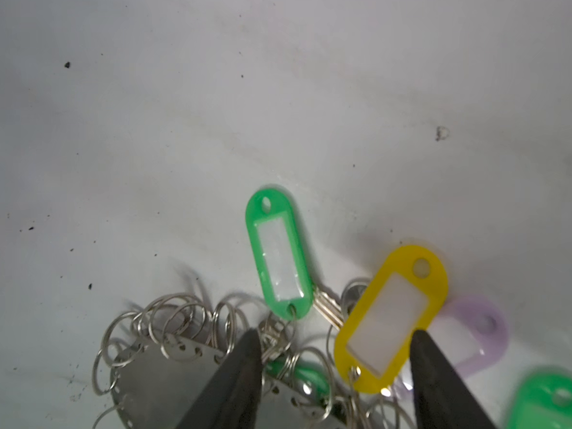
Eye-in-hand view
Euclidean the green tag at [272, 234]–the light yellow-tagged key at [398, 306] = 5.4 cm
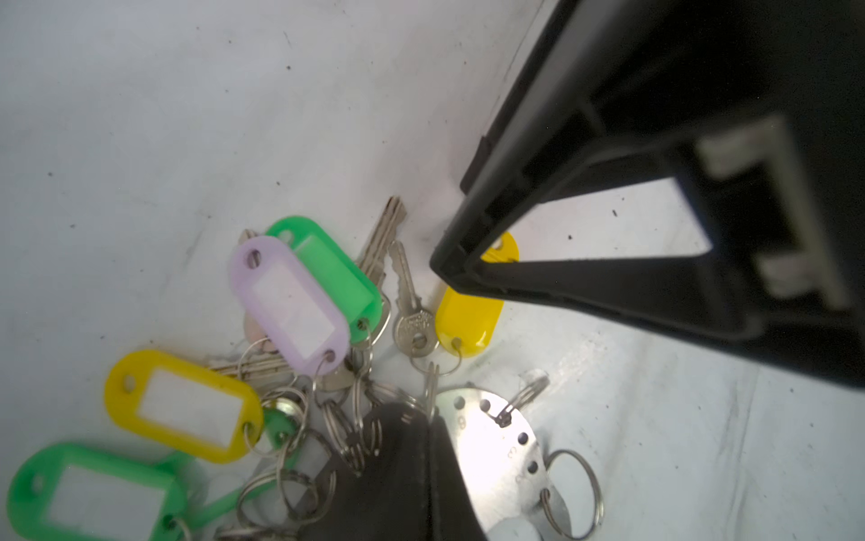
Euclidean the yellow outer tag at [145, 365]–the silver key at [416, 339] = 8.2 cm
